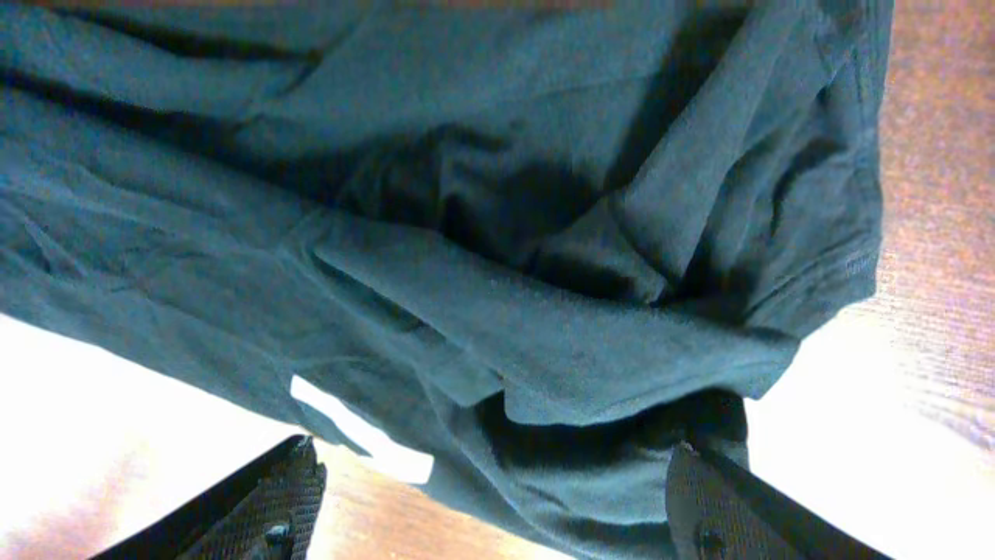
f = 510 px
fingertip distance (the cloth located at (513, 311)): 8 centimetres
